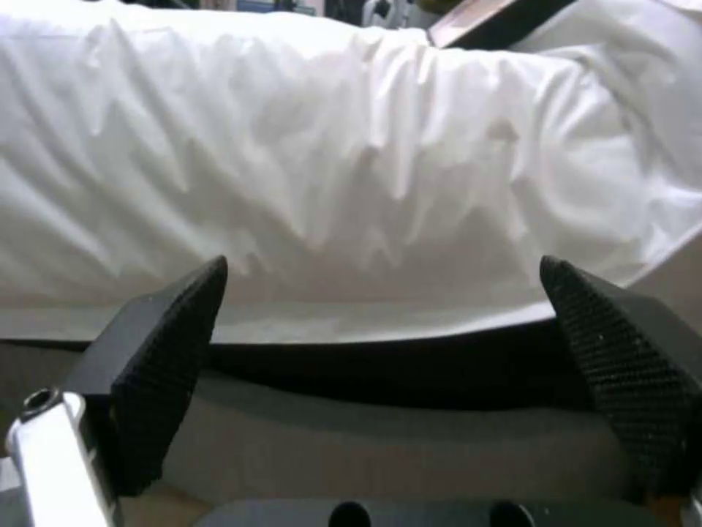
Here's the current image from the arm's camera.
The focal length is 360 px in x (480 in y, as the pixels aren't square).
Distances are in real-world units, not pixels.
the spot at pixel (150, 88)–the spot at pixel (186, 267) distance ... 14.8 cm
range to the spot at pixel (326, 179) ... 37.3 cm
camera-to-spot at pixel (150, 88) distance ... 37.2 cm
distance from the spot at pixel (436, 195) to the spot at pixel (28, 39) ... 45.4 cm
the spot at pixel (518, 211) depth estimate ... 37.5 cm
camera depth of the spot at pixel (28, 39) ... 37.7 cm
